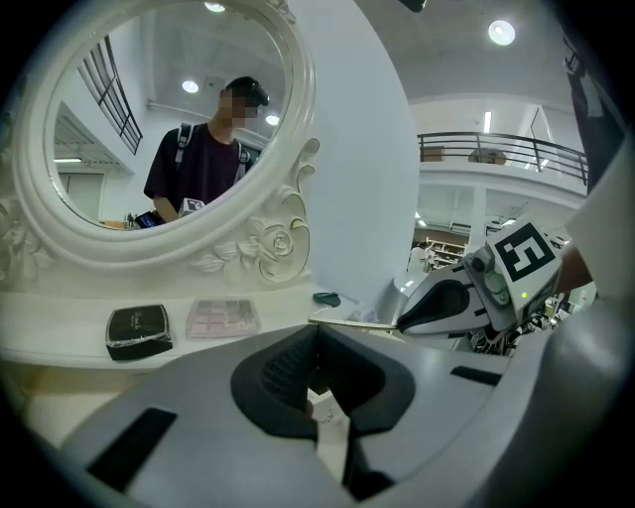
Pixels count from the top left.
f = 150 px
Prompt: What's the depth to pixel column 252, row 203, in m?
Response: around 0.222 m

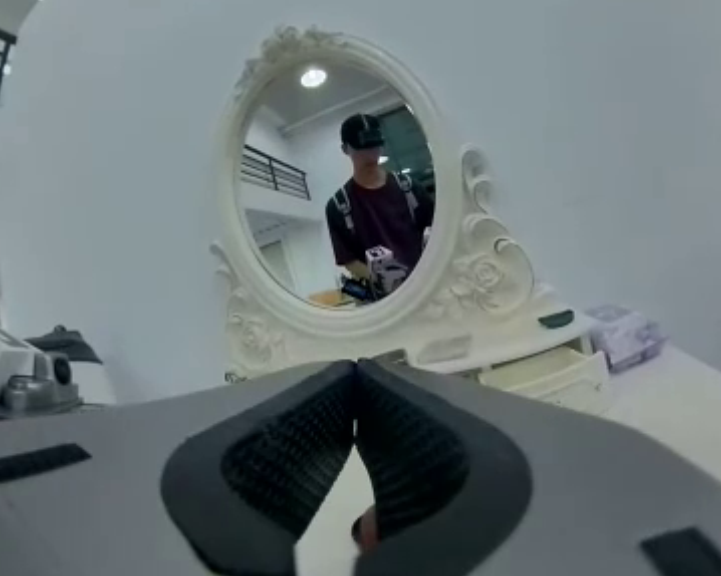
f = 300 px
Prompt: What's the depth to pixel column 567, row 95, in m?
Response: around 0.458 m

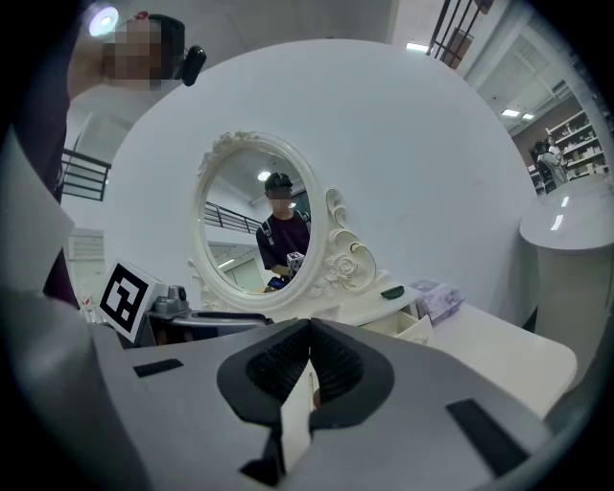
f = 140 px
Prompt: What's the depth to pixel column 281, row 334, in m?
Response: around 0.082 m

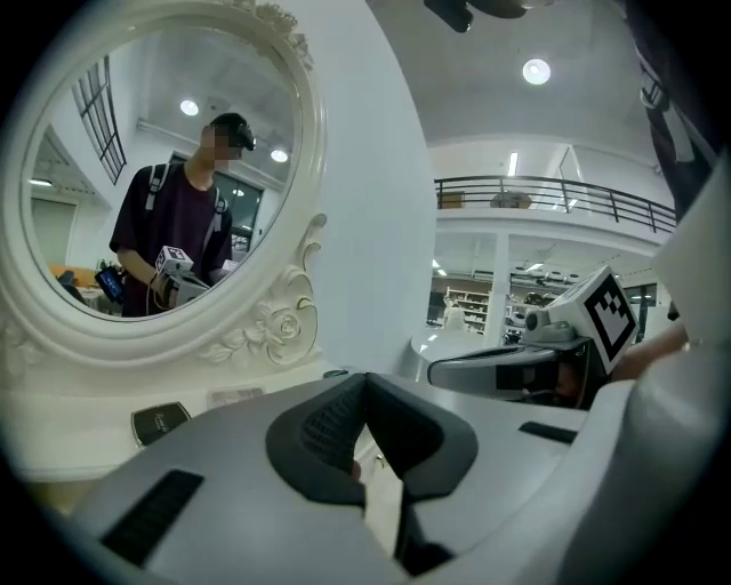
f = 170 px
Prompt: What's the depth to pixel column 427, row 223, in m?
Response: around 1.272 m

